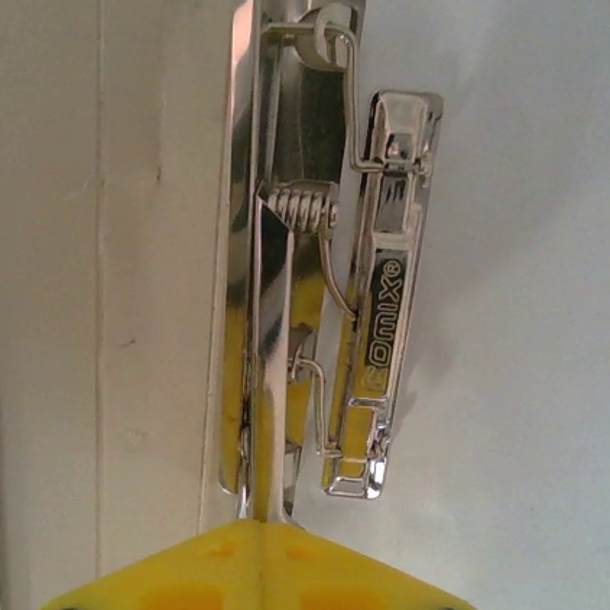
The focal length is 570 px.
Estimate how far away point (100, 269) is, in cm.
9.4
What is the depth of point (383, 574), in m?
0.072
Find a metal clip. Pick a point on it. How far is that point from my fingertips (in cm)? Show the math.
Where the fingertips would meet: at (262, 552), depth ≈ 9.3 cm
Metal clip: at (295, 126), depth ≈ 8.4 cm
Ahead = object depth − fingertip depth = 8.4 − 9.3 = -0.9 cm
Right of the fingertips ≈ 0.5 cm
Down from the fingertips ≈ -6.7 cm
Total distance = √(ahead² + right² + down²) = √((-0.9)² + 0.5² + (-6.7)²) = 6.8 cm
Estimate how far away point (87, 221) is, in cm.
9.2
